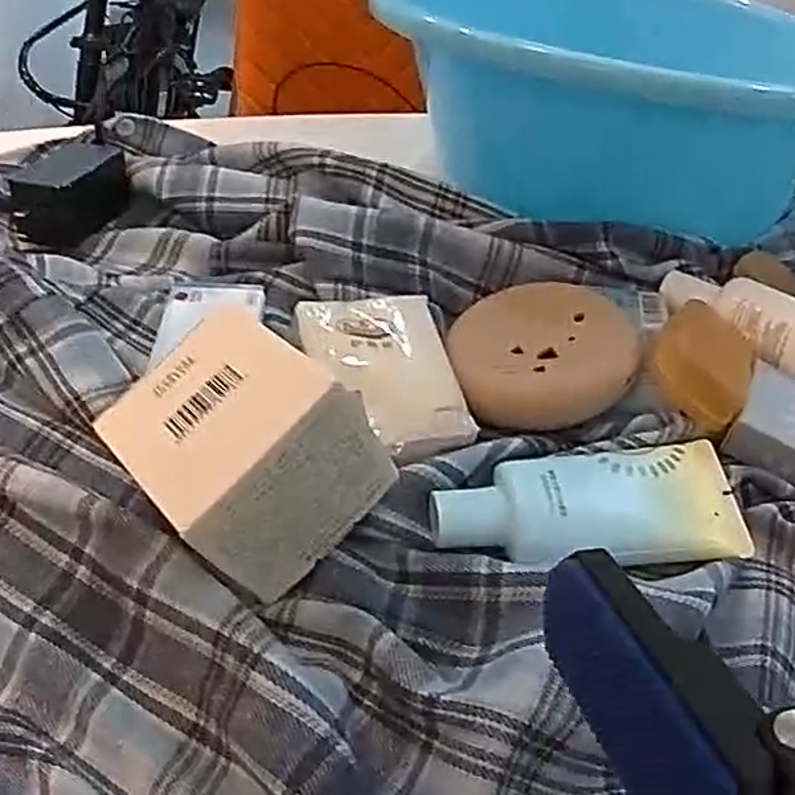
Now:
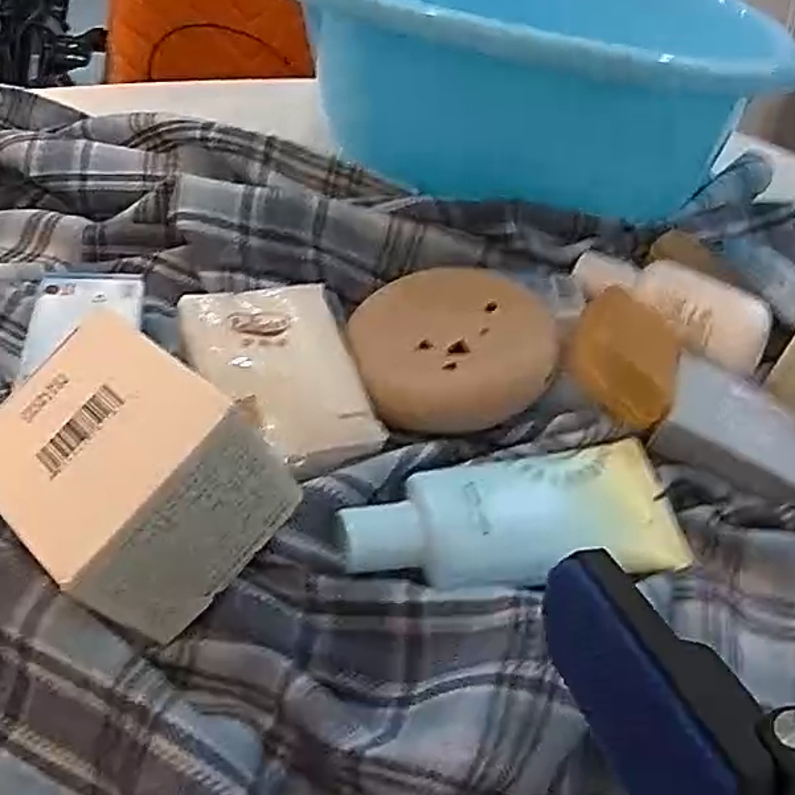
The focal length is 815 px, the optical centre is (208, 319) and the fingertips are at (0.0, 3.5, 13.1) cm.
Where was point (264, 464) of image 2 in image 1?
[363, 443]
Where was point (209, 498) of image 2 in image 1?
[313, 465]
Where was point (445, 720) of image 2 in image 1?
[515, 671]
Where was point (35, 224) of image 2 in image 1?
[165, 241]
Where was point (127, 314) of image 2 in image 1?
[248, 314]
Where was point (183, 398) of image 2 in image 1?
[294, 376]
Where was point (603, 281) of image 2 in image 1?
[685, 296]
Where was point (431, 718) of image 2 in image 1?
[503, 671]
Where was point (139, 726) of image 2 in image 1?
[240, 665]
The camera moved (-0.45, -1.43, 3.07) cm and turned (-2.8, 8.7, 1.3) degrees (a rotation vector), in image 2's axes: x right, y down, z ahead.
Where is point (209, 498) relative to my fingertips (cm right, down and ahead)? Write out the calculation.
Match in image 1: (313, 465)
Lens distortion: small
Corrected for the turn = (313, 465) rotated by (2.8, -8.7, -1.3) degrees = (191, 422)
Parallax in y = 422 - 498 = -76 px
Pixels from centre = 422 - 319 = 103 px
Depth = (focal length × move down - pixels from centre × move ahead) / parallax = (815 × (-1.43) - 103 × 3.07) / (-76) = (-1165.45 - 316.21) / (-76) = -1481.66 / (-76) = 19.5 cm
Right of the camera = (x - centre x) × depth / focal length = (209 - 208) × 19.5 / 815 = 0.0 cm
Down from the camera = (y - centre y) × depth / focal length = (498 - 319) × 19.5 / 815 = 4.3 cm
Offset = (right, down, depth) - fingertips = (0.0, 4.3, 19.5) - (0.0, 3.5, 13.1) = (0.0, 0.8, 6.4) cm
Between the fingers? no
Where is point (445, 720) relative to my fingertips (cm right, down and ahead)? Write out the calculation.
Match in image 1: (515, 671)
Lens distortion: noticeable, but triangulation still works here
Corrected for the turn = (515, 671) rotated by (2.8, -8.7, -1.3) degrees = (383, 605)
Parallax in y = 605 - 720 = -115 px
Pixels from centre = 605 - 319 = 286 px
Depth = (focal length × move down - pixels from centre × move ahead) / parallax = (815 × (-1.43) - 286 × 3.07) / (-115) = (-1165.45 - 878.02) / (-115) = -2043.47 / (-115) = 17.8 cm
Right of the camera ≈ 5.9 cm
Down from the camera ≈ 9.9 cm
Offset = (right, down, depth) - fingertips = (5.9, 9.9, 17.8) - (0.0, 3.5, 13.1) = (5.9, 6.4, 4.7) cm
Between the fingers? no
